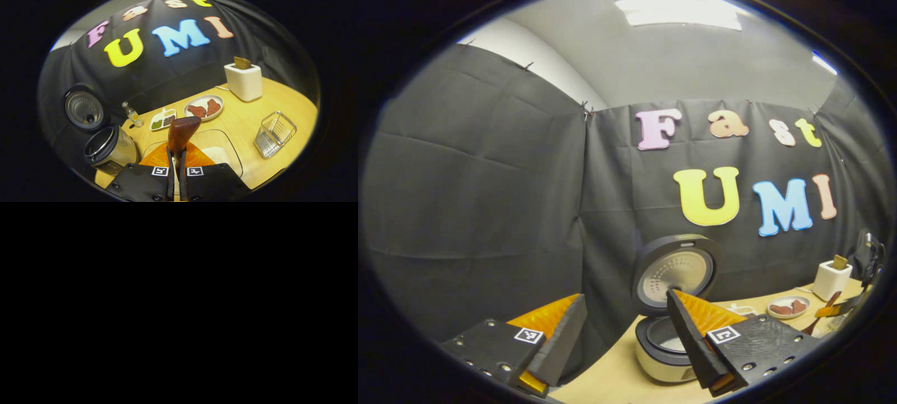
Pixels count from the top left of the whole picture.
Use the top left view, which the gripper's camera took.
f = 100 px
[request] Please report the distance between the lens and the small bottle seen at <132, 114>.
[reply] 51.4 cm
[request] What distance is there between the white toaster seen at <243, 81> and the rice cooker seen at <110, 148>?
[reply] 56.2 cm
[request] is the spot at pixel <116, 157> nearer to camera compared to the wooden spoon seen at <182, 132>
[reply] no
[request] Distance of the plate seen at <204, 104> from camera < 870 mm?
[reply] yes
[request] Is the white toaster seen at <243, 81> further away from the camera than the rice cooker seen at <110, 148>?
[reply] yes
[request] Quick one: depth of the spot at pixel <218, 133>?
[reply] 29.9 cm
